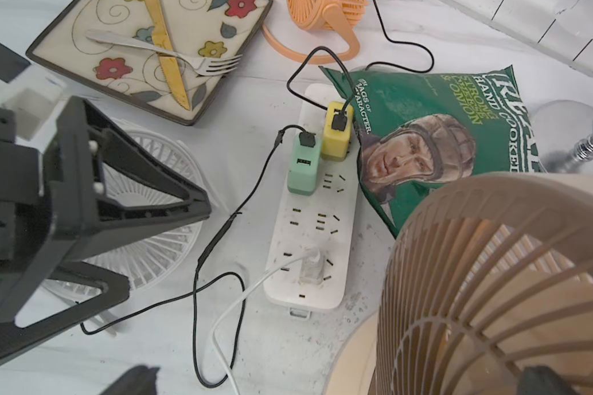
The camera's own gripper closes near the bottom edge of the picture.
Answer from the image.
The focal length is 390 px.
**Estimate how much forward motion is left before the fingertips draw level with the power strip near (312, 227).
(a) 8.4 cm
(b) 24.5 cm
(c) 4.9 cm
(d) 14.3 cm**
b

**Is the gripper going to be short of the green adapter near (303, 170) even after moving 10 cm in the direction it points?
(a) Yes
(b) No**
a

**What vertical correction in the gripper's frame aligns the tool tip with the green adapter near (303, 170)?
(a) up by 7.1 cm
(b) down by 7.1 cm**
b

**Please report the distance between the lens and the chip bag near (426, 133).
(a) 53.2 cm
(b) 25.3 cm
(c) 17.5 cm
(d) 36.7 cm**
d

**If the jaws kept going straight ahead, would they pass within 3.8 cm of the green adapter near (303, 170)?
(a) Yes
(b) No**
b

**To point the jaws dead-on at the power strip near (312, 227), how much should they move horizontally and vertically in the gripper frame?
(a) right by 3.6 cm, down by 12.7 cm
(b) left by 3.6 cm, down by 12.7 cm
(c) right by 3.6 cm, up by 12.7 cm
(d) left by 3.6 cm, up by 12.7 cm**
b

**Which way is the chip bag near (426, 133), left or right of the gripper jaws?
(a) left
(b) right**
b

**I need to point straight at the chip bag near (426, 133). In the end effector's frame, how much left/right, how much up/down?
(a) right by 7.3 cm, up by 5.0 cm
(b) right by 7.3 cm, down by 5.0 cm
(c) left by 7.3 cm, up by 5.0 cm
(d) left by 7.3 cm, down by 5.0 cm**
b

